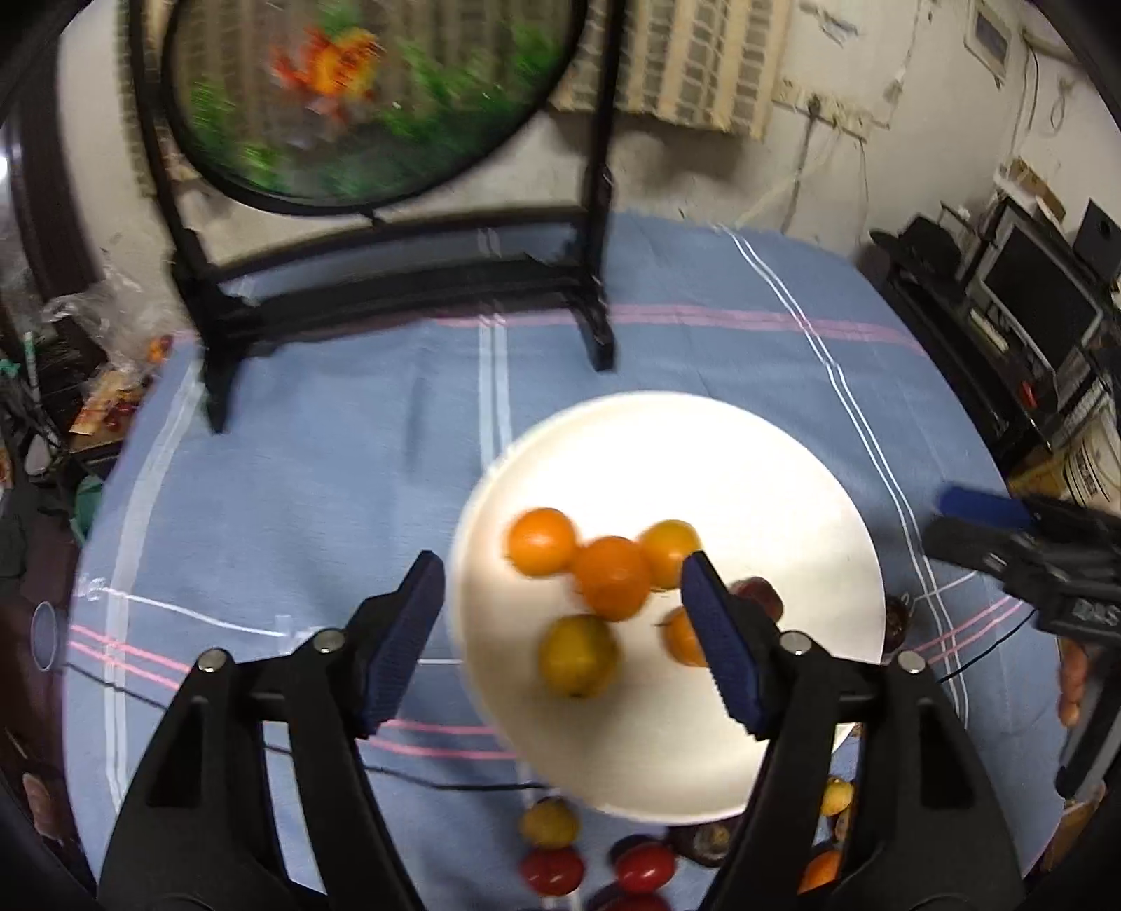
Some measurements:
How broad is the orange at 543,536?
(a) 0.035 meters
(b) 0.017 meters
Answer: (a) 0.035 meters
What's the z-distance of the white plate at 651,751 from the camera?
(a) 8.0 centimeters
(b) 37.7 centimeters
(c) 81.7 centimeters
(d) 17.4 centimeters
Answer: (d) 17.4 centimeters
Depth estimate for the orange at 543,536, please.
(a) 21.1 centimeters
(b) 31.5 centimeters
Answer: (a) 21.1 centimeters
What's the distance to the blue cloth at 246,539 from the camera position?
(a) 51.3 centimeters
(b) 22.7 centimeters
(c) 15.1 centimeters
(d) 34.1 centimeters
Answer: (b) 22.7 centimeters
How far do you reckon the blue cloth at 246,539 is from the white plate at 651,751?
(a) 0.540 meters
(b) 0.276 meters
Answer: (b) 0.276 meters
